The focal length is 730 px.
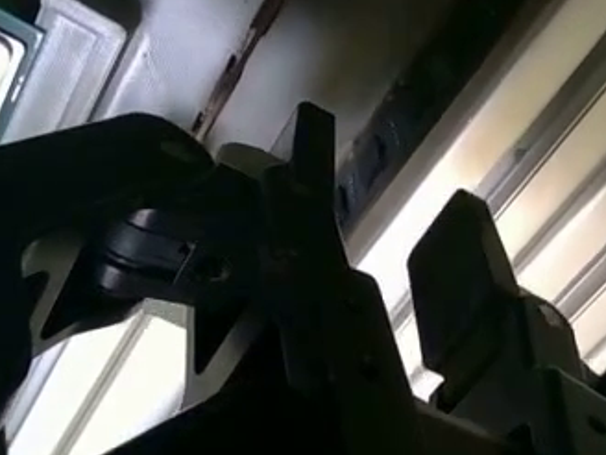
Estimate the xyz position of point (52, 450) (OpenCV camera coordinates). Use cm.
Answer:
(-7.9, 7.1, 23.9)

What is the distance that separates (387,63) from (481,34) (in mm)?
23

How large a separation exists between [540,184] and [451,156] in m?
0.025

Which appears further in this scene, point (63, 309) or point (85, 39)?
point (85, 39)

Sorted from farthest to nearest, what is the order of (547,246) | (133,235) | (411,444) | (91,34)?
(547,246) → (91,34) → (133,235) → (411,444)

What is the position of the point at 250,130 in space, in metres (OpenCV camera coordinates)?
(-0.012, -0.022, 0.168)

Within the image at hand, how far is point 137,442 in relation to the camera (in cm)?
7.4

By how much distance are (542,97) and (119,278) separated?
0.373ft

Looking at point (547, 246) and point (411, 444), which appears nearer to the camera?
point (411, 444)

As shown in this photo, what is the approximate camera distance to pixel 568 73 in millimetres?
166

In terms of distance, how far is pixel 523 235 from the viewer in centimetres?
19.0

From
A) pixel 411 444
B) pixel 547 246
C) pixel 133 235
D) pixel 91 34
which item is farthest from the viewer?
pixel 547 246

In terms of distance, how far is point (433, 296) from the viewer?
13.7 centimetres

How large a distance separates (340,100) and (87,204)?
0.278 ft

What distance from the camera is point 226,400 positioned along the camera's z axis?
0.082 metres

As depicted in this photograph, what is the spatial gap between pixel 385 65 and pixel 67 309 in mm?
94

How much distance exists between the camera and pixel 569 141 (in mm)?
175

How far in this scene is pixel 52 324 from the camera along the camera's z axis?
0.090 m

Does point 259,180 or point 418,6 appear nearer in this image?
point 259,180

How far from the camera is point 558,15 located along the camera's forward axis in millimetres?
159

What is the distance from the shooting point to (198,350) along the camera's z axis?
0.105 m

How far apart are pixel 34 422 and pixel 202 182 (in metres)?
0.158

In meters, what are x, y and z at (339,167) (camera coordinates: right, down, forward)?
(0.009, -0.014, 0.173)
